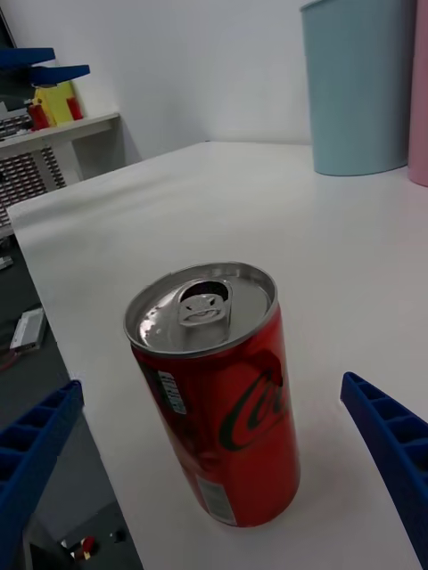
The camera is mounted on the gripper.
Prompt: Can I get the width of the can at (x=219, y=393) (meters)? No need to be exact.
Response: 0.05 meters

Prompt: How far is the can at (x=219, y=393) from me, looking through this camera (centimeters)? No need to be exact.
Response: 10 centimeters

